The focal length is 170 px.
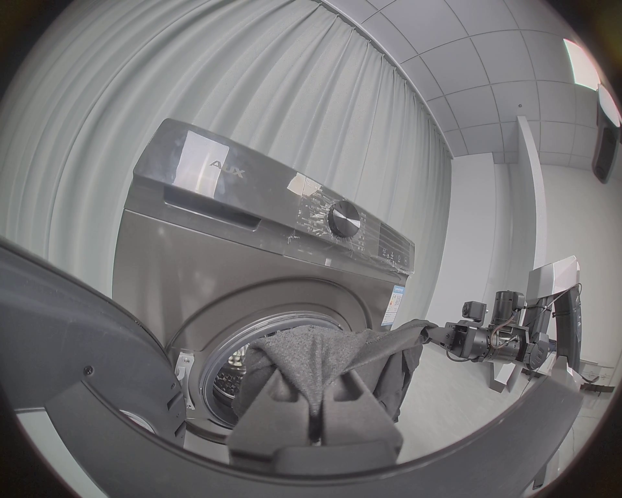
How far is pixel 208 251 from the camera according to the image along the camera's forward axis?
188mm

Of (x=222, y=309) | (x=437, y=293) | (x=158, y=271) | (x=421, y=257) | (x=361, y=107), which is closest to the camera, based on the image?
(x=158, y=271)

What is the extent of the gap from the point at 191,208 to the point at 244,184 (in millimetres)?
70

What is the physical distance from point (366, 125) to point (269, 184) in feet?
4.124

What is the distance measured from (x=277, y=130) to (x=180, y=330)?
0.882 meters

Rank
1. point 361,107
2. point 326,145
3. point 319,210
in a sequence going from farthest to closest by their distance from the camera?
1. point 361,107
2. point 326,145
3. point 319,210

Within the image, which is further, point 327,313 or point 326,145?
point 326,145

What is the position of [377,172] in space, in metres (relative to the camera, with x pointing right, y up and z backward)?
(0.488, 0.552, -1.112)

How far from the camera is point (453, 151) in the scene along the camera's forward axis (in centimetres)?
208.4

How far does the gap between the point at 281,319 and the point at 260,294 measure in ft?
0.182

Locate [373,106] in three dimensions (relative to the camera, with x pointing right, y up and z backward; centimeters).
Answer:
(51.0, 116.0, -106.9)

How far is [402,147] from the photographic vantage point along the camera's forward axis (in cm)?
127.4

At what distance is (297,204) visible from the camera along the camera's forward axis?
0.768 feet

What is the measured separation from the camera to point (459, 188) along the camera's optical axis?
6.651 feet

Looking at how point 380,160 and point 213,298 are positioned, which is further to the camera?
point 380,160

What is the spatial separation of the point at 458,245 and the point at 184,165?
282.5 cm

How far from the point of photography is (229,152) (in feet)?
0.598

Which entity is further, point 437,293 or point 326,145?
point 437,293

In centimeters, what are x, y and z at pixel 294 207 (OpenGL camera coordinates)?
(-2.3, 5.8, -23.1)

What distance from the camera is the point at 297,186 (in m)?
0.236

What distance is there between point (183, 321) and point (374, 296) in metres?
0.365

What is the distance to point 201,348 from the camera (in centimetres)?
20.0

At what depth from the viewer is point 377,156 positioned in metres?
1.099
